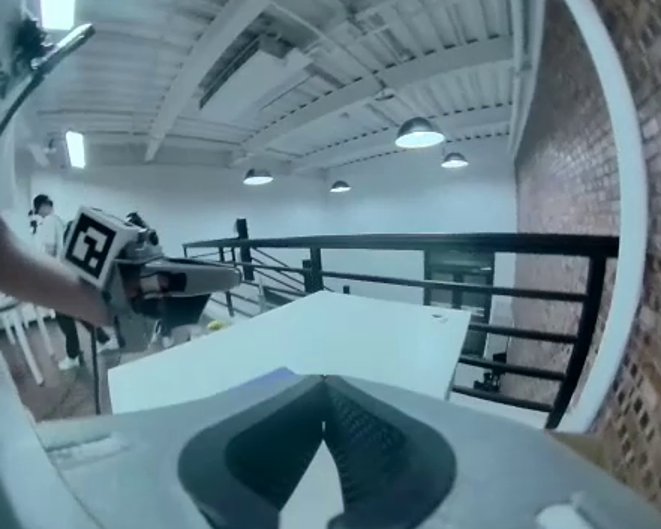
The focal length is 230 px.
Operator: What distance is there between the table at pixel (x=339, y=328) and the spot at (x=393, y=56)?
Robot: Somewhere around 3.07 m.
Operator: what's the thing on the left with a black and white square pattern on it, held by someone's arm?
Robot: a hand-held gripper with a marker
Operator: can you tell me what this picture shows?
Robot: a gripper's view of a white table beside a black railing in a room with a brick wall and hanging lamps, with another hand-held device on the left and someone standing in the background.
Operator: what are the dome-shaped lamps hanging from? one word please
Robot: ceiling
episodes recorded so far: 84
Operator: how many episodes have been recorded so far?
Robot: 84 episodes have been recorded so far.
